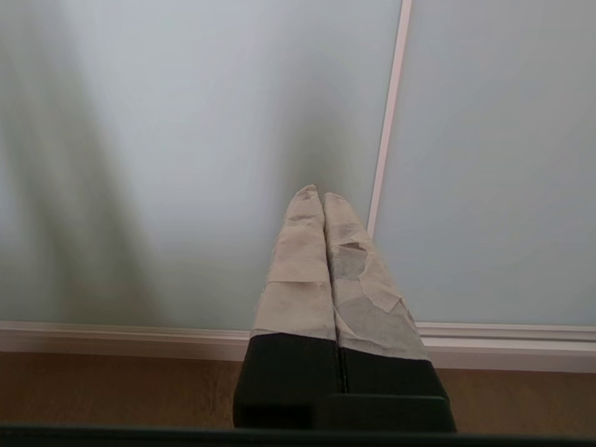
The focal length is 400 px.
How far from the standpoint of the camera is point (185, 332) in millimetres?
906

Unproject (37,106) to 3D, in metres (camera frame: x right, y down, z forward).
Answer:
(-0.399, -0.179, 0.593)

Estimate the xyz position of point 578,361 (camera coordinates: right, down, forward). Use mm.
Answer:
(636, 314, 925)

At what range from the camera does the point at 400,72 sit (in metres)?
0.566

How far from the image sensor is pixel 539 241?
745mm

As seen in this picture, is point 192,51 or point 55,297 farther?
point 55,297

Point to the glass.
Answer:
(181, 156)

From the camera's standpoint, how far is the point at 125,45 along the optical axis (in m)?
0.543

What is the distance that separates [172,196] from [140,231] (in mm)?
108

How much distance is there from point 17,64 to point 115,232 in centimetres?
31.1

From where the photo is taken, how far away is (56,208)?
0.704 meters

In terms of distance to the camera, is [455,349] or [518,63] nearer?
[518,63]

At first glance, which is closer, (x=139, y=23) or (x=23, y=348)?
(x=139, y=23)

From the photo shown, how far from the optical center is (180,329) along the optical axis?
0.905 meters

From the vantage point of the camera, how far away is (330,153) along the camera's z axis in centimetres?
64.2

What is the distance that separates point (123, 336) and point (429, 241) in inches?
27.45

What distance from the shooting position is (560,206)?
2.296 feet

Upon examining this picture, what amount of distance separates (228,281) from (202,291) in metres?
0.064
